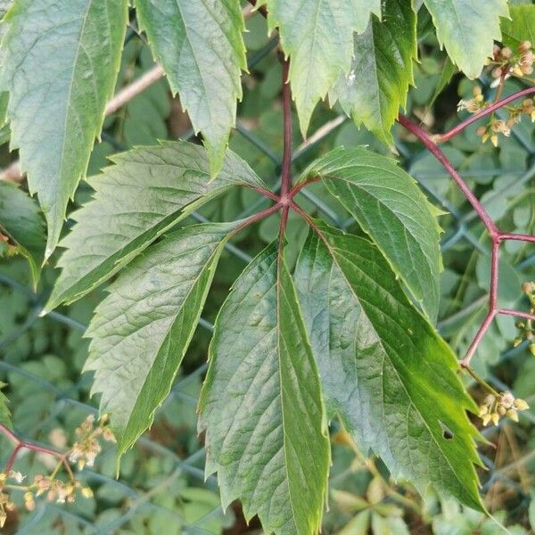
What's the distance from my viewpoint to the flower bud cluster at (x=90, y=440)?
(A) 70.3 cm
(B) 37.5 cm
(B) 37.5 cm
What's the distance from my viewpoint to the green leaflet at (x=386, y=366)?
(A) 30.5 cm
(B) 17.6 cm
(A) 30.5 cm
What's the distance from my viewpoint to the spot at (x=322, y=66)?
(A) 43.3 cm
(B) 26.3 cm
(B) 26.3 cm
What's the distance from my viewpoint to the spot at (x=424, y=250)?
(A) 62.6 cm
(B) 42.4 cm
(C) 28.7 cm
(C) 28.7 cm
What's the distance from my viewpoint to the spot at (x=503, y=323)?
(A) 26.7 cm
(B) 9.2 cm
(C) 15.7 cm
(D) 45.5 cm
(D) 45.5 cm
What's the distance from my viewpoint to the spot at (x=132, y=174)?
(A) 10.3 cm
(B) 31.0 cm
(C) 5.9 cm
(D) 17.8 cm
(B) 31.0 cm
